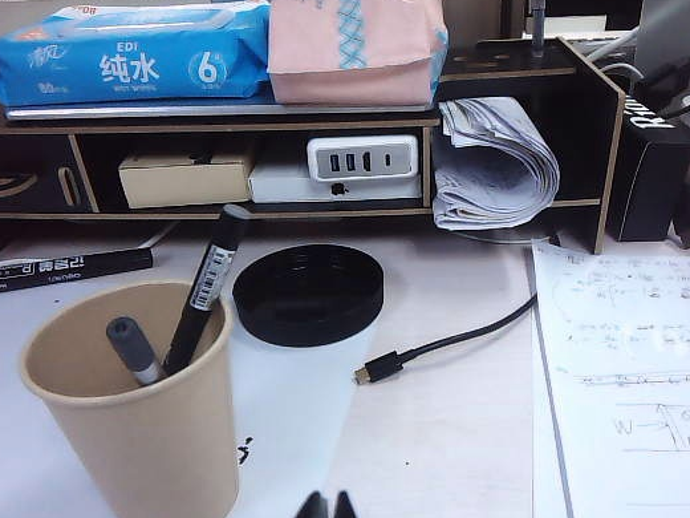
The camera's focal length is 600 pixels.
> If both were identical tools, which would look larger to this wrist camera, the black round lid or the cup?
the cup
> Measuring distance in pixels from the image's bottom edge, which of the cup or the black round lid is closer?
the cup
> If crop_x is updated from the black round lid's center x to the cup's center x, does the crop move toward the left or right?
left
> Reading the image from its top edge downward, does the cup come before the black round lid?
no
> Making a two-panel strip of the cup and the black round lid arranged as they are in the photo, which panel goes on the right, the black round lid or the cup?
the black round lid
